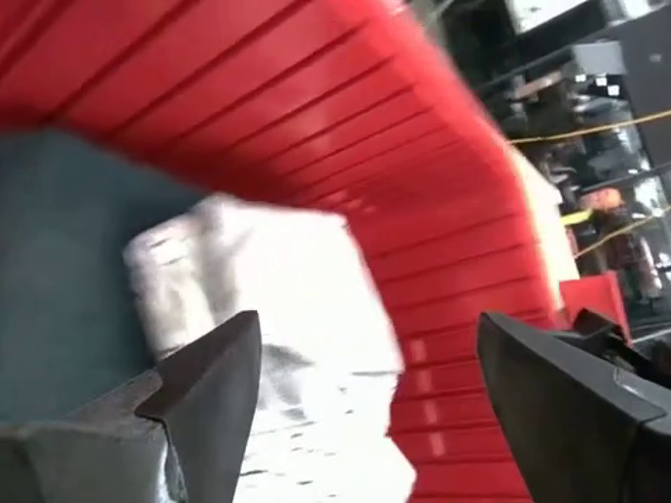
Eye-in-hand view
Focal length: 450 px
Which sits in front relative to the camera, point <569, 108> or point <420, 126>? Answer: point <420, 126>
